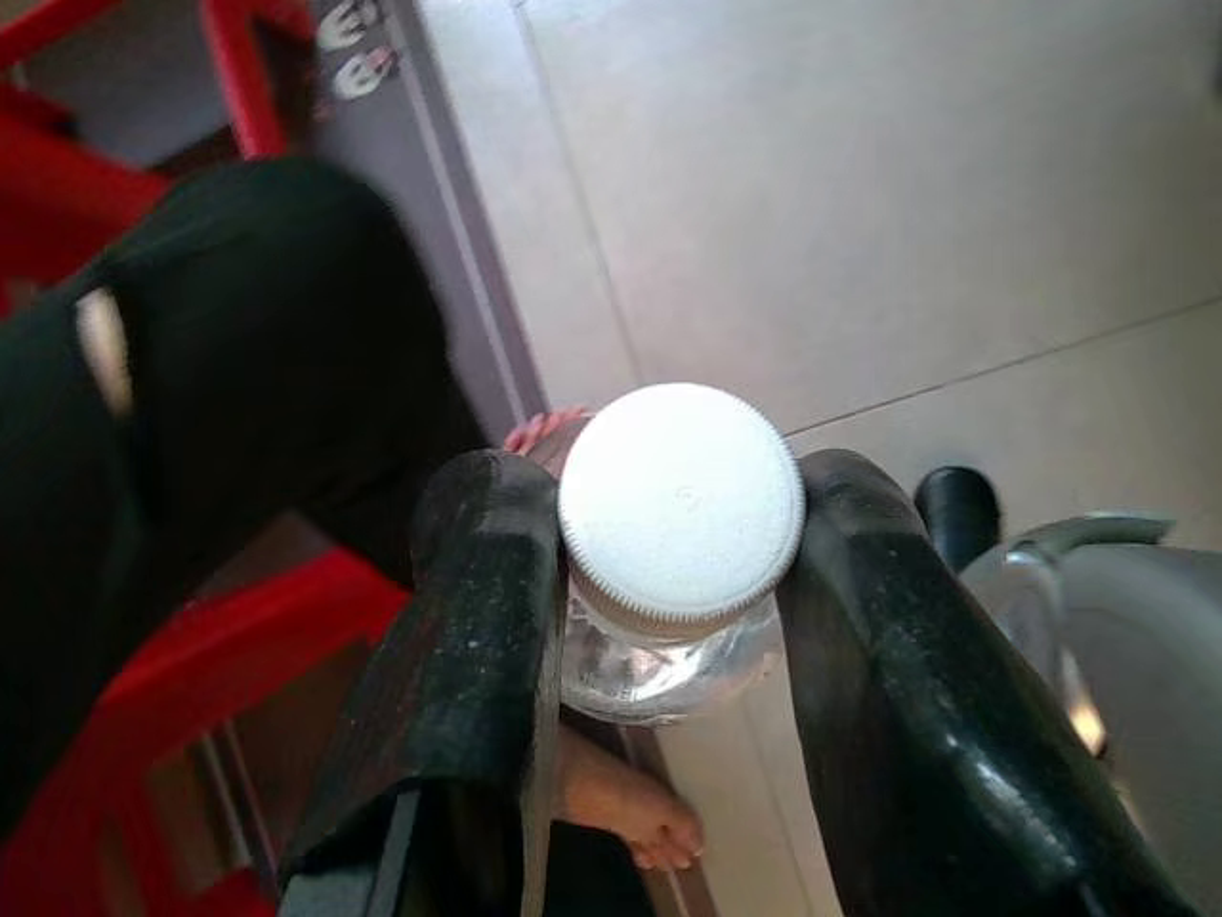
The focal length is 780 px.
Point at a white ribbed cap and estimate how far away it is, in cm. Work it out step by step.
Location: (680, 486)
Edges: (560, 511), (802, 511)
Size in pixels = 802 − 560 = 242 px
Physical size ≈ 2.7 cm
Distance from the camera = focal length × physical size / size in pixels = 780 × 2.7 / 242 = 8.7 cm
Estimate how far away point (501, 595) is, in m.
0.068
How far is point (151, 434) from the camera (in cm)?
24.4
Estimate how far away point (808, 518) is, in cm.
8.8
